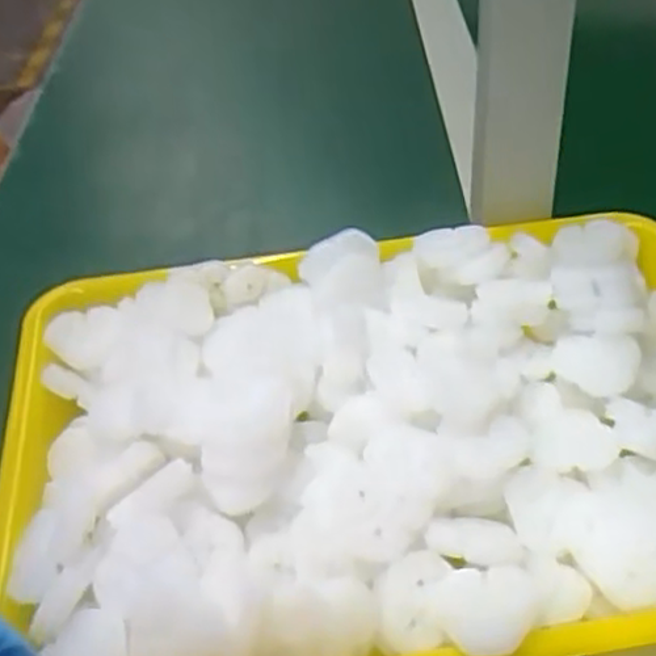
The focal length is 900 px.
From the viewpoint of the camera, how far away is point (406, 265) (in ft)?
1.453

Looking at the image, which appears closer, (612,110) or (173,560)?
(173,560)

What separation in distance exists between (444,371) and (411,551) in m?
0.077

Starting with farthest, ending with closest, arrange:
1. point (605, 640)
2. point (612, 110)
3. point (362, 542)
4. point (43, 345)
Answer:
1. point (612, 110)
2. point (43, 345)
3. point (362, 542)
4. point (605, 640)

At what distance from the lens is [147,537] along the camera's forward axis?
329 mm

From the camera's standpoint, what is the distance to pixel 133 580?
319 millimetres

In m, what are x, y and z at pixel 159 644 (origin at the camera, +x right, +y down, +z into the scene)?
(-0.057, 0.107, 0.305)

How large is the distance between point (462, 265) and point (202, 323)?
0.410 ft

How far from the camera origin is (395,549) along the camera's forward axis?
0.328 m

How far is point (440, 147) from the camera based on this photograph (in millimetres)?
661

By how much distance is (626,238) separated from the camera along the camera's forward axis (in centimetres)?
46.8

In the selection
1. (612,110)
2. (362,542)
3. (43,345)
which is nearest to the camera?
(362,542)

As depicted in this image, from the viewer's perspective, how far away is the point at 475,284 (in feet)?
1.361

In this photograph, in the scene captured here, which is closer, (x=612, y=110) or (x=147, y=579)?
(x=147, y=579)

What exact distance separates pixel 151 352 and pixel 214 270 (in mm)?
59

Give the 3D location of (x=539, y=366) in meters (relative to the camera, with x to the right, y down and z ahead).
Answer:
(0.096, 0.018, 0.405)

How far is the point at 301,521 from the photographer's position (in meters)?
0.339

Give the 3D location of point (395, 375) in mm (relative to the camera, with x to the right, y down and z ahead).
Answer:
(28, 20, 370)

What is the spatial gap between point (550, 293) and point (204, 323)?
0.162 meters

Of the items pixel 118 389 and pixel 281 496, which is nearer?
pixel 281 496

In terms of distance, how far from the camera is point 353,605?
0.311 metres

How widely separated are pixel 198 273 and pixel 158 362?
59 millimetres

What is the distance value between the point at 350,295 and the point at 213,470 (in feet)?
0.342
